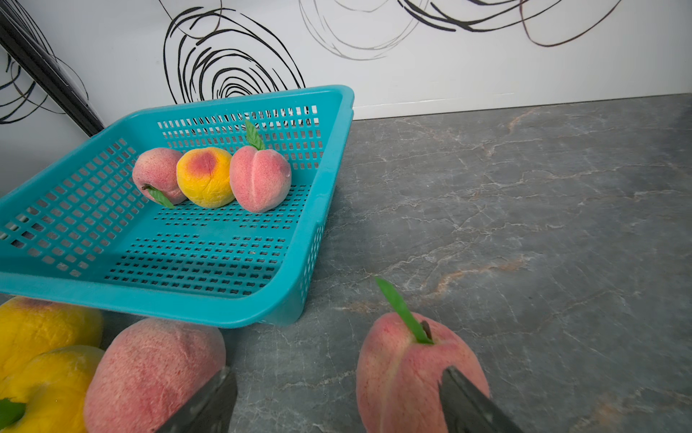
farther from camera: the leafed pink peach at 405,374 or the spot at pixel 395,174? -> the spot at pixel 395,174
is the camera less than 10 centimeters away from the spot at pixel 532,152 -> no
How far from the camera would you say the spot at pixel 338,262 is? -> 25 centimeters
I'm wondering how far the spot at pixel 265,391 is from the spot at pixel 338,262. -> 12 centimeters
